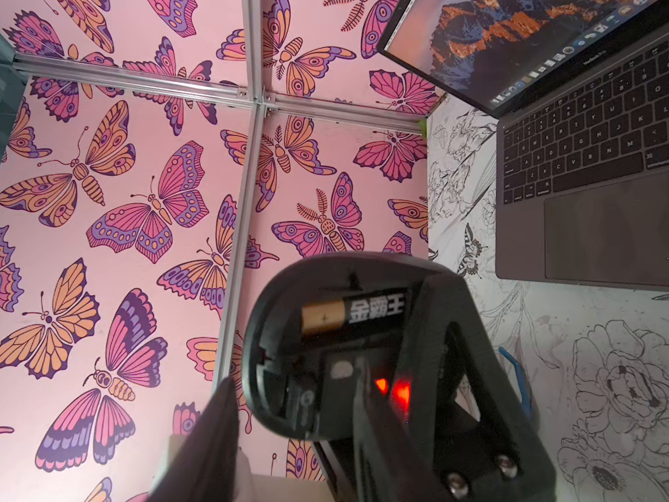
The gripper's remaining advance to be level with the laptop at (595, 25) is 29.1cm.
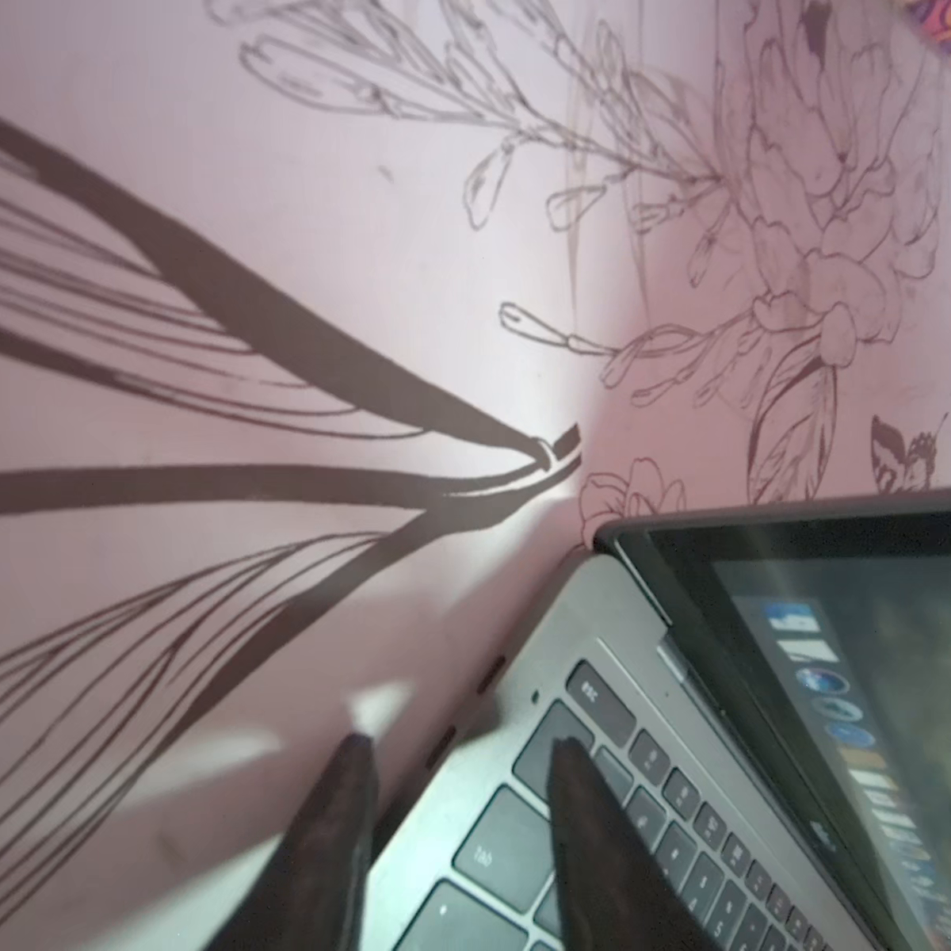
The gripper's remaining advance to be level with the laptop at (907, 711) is 1.3cm.
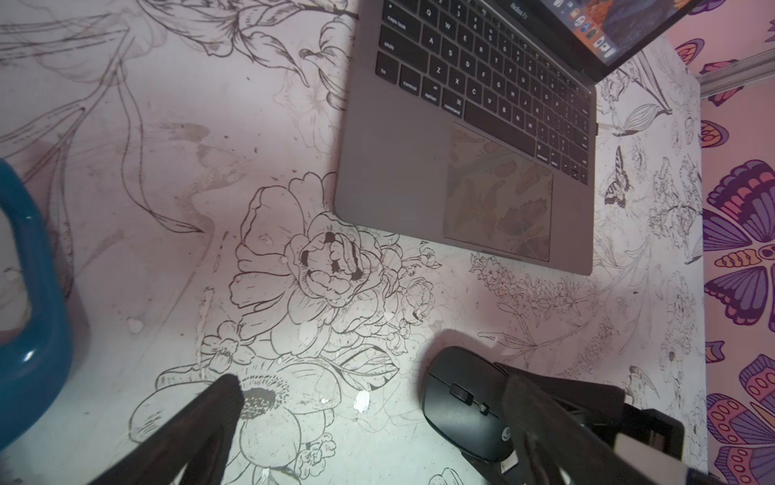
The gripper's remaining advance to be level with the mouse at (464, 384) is 6.2cm.
